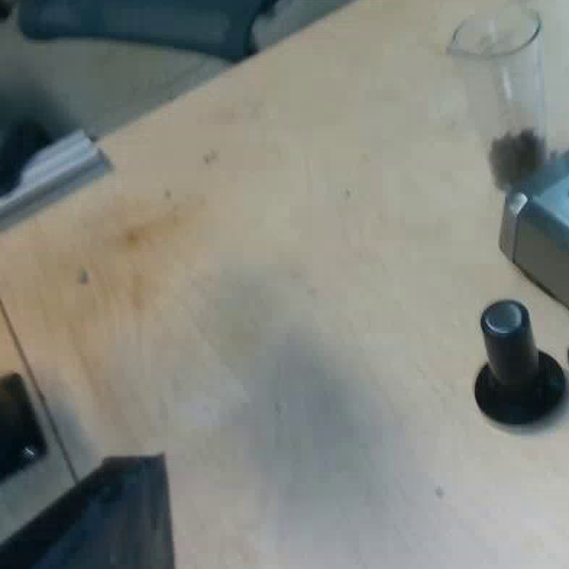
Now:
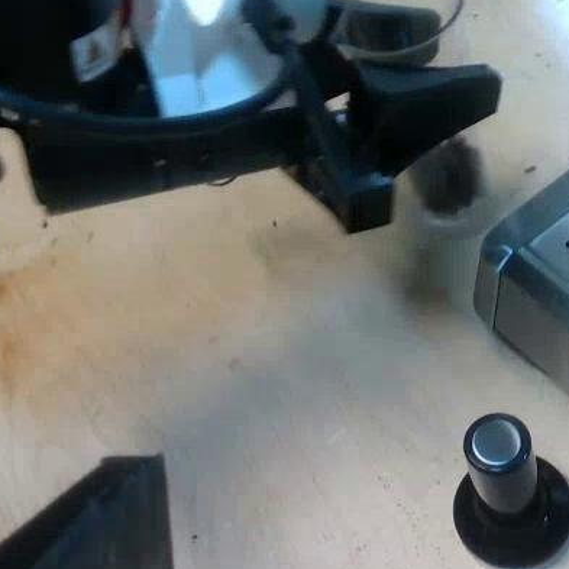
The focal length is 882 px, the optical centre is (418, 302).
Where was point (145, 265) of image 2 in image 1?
[245, 222]
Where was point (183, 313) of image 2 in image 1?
[273, 256]
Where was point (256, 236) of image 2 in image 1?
[333, 202]
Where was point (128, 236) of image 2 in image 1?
[232, 202]
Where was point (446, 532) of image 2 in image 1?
[468, 405]
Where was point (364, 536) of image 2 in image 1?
[406, 408]
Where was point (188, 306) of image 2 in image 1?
[278, 251]
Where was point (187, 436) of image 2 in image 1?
[274, 341]
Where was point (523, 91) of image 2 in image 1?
[551, 97]
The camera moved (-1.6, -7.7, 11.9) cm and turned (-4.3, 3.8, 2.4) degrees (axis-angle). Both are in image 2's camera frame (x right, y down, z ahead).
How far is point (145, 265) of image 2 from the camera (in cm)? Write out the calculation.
Same point in image 1: (245, 222)
Lens distortion: small
Corrected for the turn = (245, 222) rotated by (4.3, -3.8, -2.4) degrees = (177, 162)
Parallax in y = 162 - 265 = -103 px
Pixels from centre = 162 - 302 = -140 px
Depth = (focal length × move down - pixels from centre × move ahead) / parallax = (882 × (-7.7) - (-140) × 11.9) / (-103) = (-6791.4 - (-1666)) / (-103) = -5125.4 / (-103) = 49.8 cm
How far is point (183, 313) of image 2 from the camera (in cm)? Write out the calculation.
Same point in image 1: (273, 256)
Lens distortion: small
Corrected for the turn = (273, 256) rotated by (4.3, -3.8, -2.4) degrees = (208, 196)
Parallax in y = 196 - 313 = -117 px
Pixels from centre = 196 - 302 = -106 px
Depth = (focal length × move down - pixels from centre × move ahead) / parallax = (882 × (-7.7) - (-106) × 11.9) / (-117) = (-6791.4 - (-1261.4)) / (-117) = -5530 / (-117) = 47.3 cm
